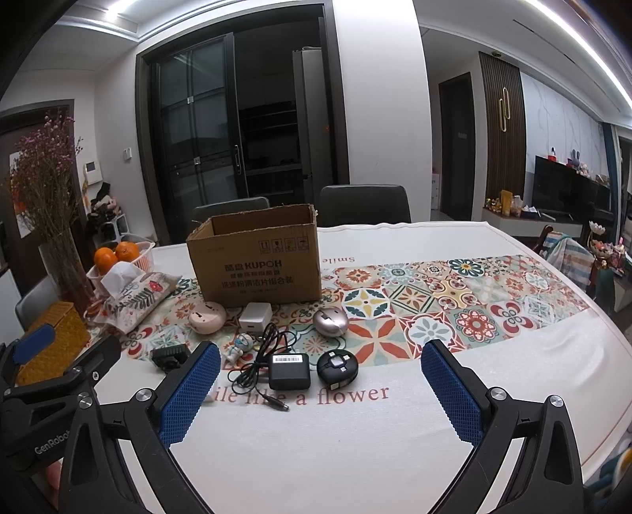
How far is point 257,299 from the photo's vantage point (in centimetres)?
43.5

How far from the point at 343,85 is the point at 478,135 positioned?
6.399 ft

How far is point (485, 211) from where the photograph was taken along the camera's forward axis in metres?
2.198

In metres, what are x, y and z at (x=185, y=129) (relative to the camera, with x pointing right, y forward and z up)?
(-0.987, 1.366, 1.055)

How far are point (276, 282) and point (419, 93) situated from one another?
62.57 inches

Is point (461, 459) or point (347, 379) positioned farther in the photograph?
point (347, 379)

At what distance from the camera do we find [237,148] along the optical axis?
1458 mm

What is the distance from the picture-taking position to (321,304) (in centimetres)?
44.0

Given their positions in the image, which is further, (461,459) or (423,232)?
(423,232)

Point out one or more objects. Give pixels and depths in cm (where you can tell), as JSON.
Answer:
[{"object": "open cardboard box", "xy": [259, 260], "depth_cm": 39.6}, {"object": "black clip light", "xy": [170, 356], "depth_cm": 30.4}, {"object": "silver oval case", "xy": [330, 321], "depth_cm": 35.2}, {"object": "white cube charger", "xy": [254, 318], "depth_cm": 38.3}, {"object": "black power adapter", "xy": [289, 371], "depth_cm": 27.6}, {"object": "round black cable reel", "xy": [338, 366]}]

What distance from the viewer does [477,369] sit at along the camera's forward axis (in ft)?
0.875

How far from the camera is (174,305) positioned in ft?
1.522

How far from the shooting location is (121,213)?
1480 millimetres

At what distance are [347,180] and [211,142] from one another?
1.010m

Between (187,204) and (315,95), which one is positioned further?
(187,204)

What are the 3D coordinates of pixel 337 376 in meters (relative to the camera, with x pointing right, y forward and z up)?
(0.021, 0.269, -0.123)

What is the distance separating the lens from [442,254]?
0.576 metres

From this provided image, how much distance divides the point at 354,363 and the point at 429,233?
567 millimetres
